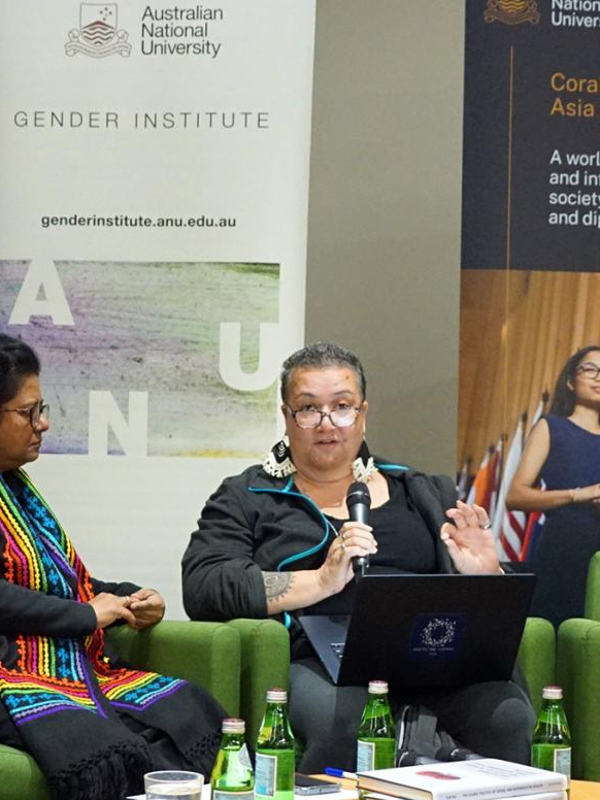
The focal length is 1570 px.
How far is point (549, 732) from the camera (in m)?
2.96
